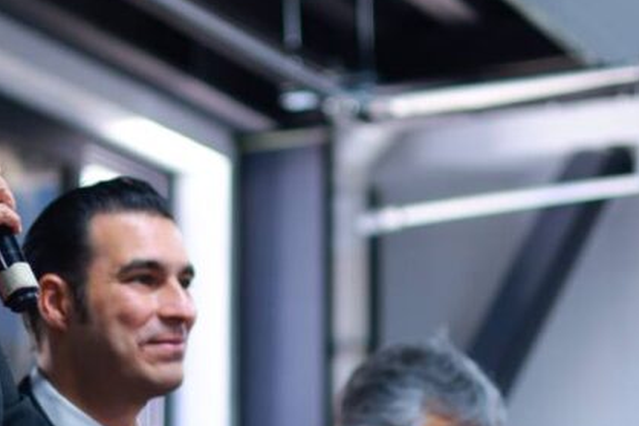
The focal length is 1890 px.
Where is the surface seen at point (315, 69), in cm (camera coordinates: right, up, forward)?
(-1, 41, 542)

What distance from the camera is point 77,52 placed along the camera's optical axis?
5035 millimetres

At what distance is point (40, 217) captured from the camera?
118 inches

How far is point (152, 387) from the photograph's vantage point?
275cm

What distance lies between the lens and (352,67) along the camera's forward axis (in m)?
5.78

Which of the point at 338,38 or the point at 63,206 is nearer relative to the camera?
the point at 63,206

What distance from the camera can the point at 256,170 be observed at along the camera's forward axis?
228 inches

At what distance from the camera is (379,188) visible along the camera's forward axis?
19.1 ft

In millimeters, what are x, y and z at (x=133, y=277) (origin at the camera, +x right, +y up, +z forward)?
(-280, -97, 2834)

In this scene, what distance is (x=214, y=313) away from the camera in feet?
18.6

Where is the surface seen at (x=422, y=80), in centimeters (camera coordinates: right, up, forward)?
(31, 40, 569)

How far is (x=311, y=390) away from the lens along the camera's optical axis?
18.4 feet

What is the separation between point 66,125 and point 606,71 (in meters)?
1.52

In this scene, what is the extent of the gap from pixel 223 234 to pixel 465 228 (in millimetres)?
734

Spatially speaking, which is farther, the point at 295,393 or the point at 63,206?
the point at 295,393

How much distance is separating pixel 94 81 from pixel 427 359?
201 cm

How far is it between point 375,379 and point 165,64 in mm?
2140

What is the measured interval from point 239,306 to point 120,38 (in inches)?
37.9

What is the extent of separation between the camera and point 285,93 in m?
5.61

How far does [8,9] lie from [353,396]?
1762mm

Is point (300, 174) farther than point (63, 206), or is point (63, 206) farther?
point (300, 174)
